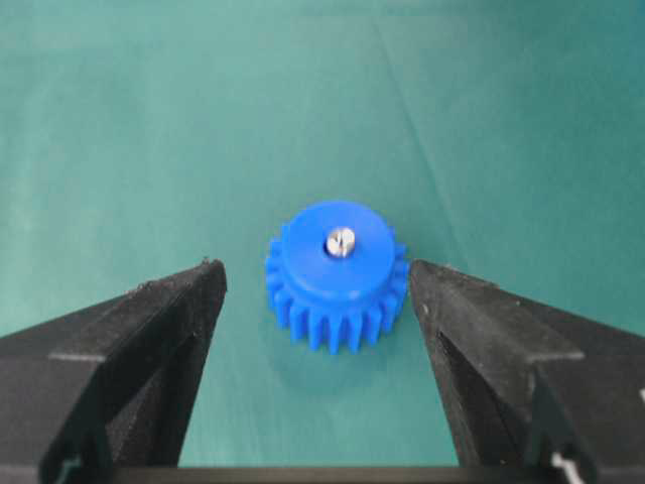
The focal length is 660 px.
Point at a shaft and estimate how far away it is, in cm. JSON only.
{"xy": [341, 241], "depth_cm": 27.5}
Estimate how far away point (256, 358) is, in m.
0.298
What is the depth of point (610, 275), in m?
0.322
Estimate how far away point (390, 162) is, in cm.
35.7
